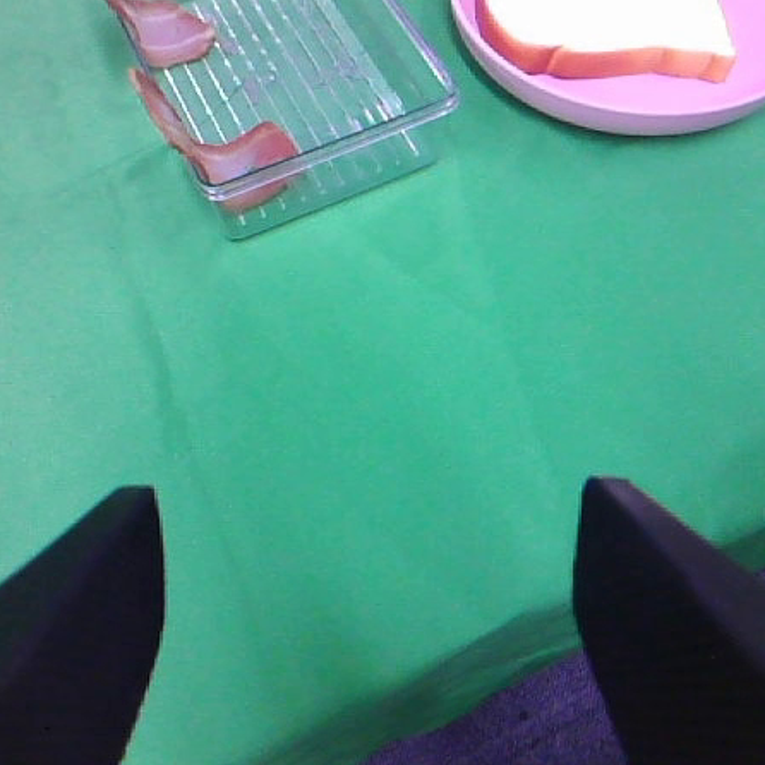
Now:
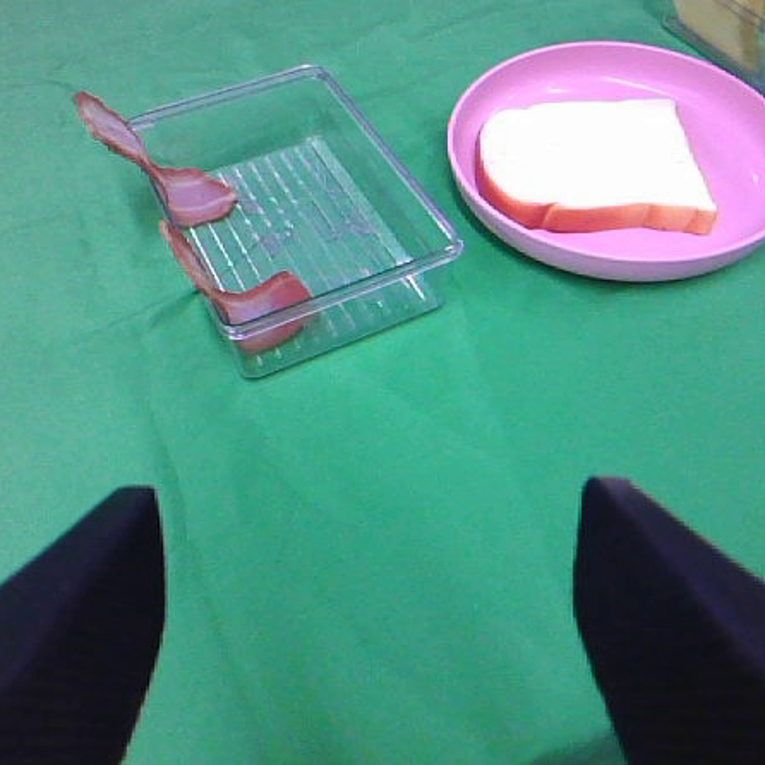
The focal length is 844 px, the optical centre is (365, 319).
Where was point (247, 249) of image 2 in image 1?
[228, 95]
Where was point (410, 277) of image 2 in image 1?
[404, 131]
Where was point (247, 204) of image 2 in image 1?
[227, 43]
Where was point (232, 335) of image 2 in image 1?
[212, 195]
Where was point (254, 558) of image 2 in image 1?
[242, 425]
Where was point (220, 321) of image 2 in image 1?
[198, 180]
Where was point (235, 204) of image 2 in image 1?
[214, 43]
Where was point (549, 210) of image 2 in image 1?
[555, 53]
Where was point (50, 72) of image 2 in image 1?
out of view
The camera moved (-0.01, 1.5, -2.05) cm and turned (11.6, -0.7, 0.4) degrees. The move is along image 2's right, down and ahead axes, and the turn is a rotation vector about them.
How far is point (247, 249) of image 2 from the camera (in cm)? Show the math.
Match in image 1: (228, 95)
Lens distortion: small
Corrected for the turn = (228, 95) rotated by (-11.6, 0.7, -0.4) degrees = (242, 272)
Parallax in y = 272 - 249 = 23 px
Pixels from centre = 272 - 319 = -47 px
Depth = (focal length * move down - pixels from centre * move ahead) / parallax = (844 * 1.5 - (-47) * (-2.05)) / 23 = (1266 - 96.35) / 23 = 1169.65 / 23 = 50.9 cm
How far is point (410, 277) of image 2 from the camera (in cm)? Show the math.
Match in image 1: (404, 131)
Lens distortion: small
Corrected for the turn = (404, 131) rotated by (-11.6, 0.7, -0.4) degrees = (413, 305)
Parallax in y = 305 - 277 = 28 px
Pixels from centre = 305 - 319 = -14 px
Depth = (focal length * move down - pixels from centre * move ahead) / parallax = (844 * 1.5 - (-14) * (-2.05)) / 28 = (1266 - 28.7) / 28 = 1237.3 / 28 = 44.2 cm
